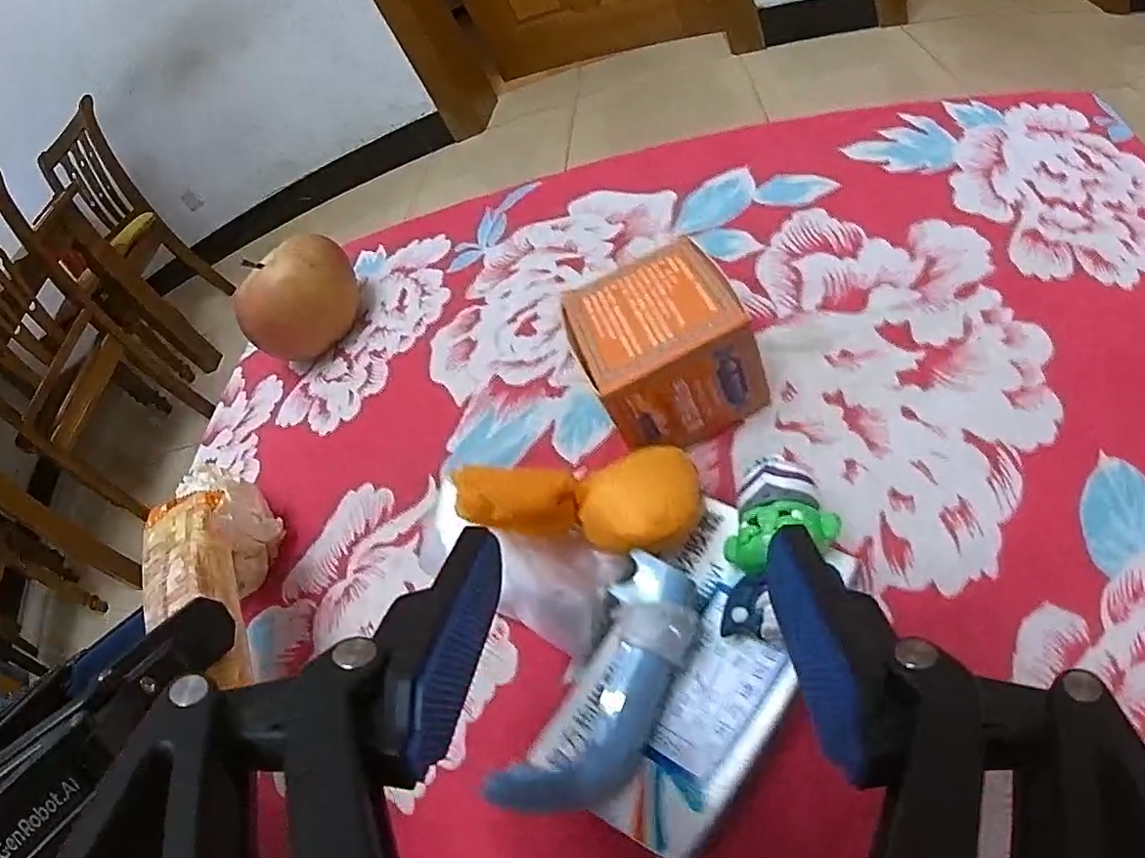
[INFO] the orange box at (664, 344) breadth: 46 mm
